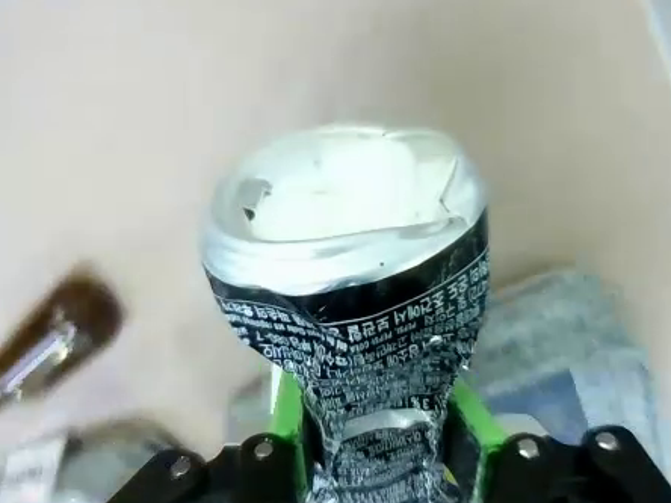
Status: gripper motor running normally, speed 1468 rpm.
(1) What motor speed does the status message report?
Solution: The reported motor speed is 1468 rpm.
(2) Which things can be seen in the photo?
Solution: A crushed can, a gripper, a brown glossy object, a clear or greyish object with a white label, and a crumpled blue-grey item on a pale surface.
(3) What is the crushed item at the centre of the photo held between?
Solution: The gripper's jaws
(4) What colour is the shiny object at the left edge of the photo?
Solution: It is dark brown.
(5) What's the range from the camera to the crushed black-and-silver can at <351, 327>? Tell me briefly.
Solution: Depth: 3.9 inches.
